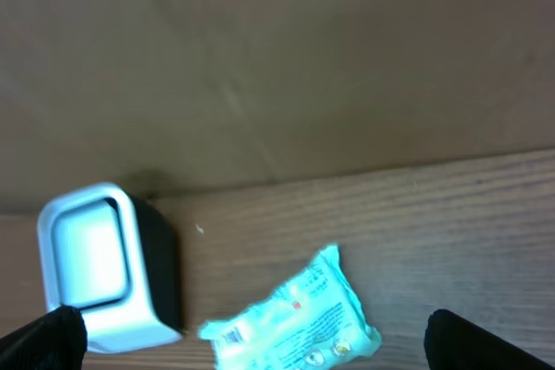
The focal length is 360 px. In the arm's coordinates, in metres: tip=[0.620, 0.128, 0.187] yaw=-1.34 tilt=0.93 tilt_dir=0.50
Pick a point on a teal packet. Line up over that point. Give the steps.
Teal packet: pixel (300, 333)
Going straight down, the gripper lands at: (342, 352)
Offset right in the image ≈ -0.028 m
Offset up in the image ≈ 0.013 m
Image right, in the arm's axes = (cos(yaw), sin(yaw)) = (cos(-1.34), sin(-1.34)) = (0.229, -0.973)
Image up, in the arm's axes = (-sin(yaw), cos(yaw)) = (0.973, 0.229)
Move = offset right × image right + offset up × image up = -0.028 × (0.229, -0.973) + 0.013 × (0.973, 0.229) = (0.006, 0.030) m
Goal = tip + move = (0.620, 0.128) + (0.006, 0.030) = (0.626, 0.158) m
Distance to move = √(0.006² + 0.030²) = 0.031 m
Lined up already (within 0.02 m)? 0.031 ≥ 0.02, so no
